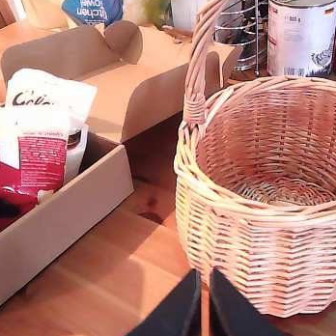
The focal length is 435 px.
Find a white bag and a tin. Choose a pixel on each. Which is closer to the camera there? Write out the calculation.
White bag: at (48, 95), depth ≈ 48.9 cm
Tin: at (304, 29), depth ≈ 60.4 cm
Comparison: 48.9 < 60.4
Closer: white bag
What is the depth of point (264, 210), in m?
0.294
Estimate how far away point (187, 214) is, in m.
0.339
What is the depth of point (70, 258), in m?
0.436
